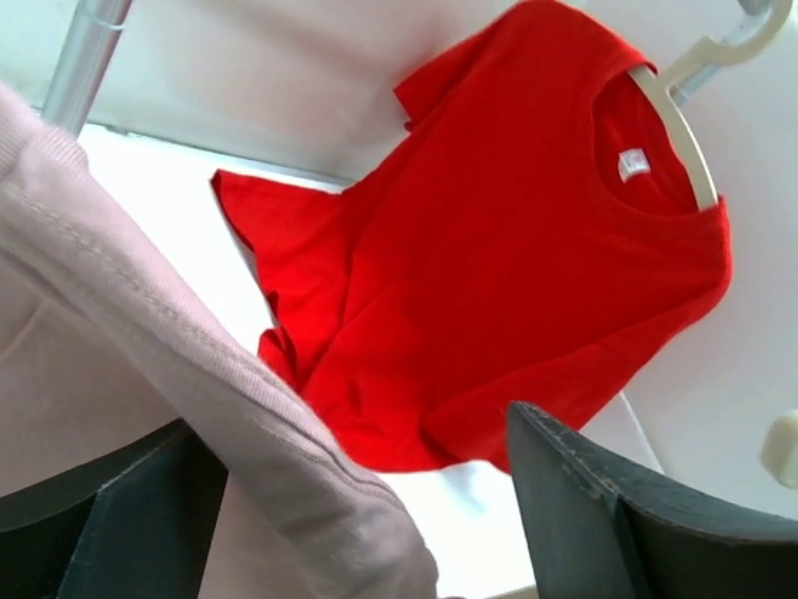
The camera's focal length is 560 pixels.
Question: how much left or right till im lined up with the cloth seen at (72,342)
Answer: 7 centimeters left to line up with the cloth seen at (72,342).

